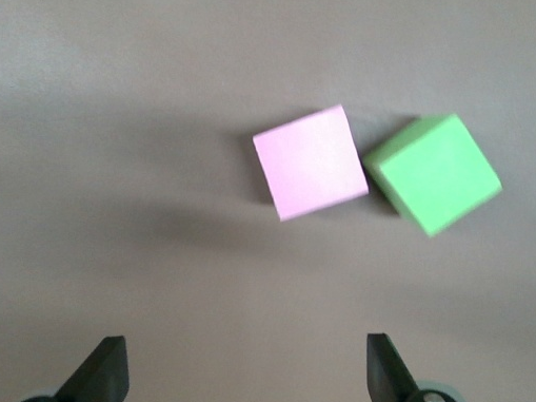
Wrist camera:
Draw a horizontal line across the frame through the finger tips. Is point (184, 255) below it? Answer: No.
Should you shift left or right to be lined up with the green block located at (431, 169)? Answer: Right.
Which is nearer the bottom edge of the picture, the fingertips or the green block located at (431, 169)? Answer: The fingertips.
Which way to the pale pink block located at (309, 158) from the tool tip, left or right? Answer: Right.
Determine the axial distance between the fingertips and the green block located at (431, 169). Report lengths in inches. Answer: 4.4 in.
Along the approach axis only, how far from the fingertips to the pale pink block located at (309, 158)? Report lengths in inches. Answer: 4.4 in.
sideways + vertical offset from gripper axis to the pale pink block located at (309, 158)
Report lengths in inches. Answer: 1.3 in to the right / 2.7 in up.
